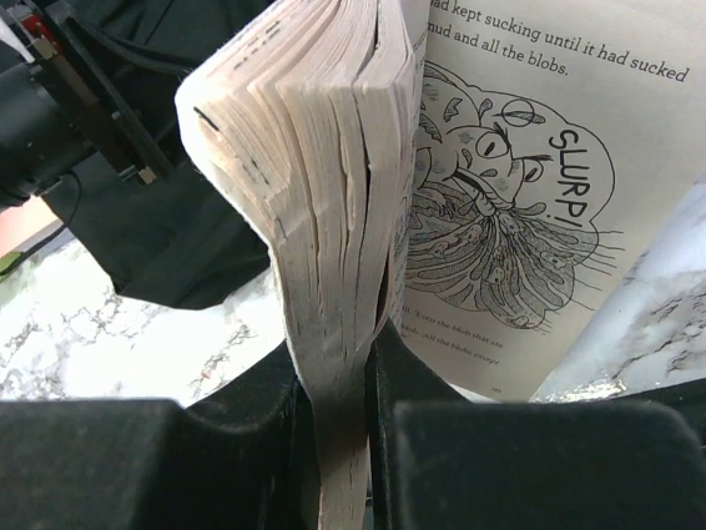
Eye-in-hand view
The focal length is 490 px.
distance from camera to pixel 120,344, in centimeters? It's about 51.1 centimeters away.
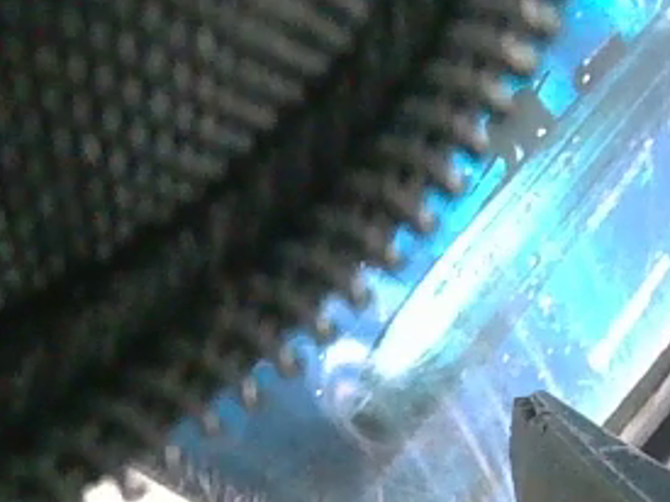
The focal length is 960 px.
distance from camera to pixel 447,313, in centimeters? It's about 15.8 centimeters away.
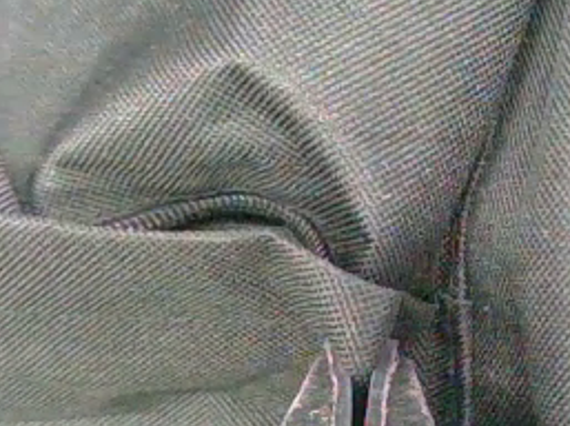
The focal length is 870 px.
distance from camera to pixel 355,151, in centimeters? It's about 14.1 centimeters away.
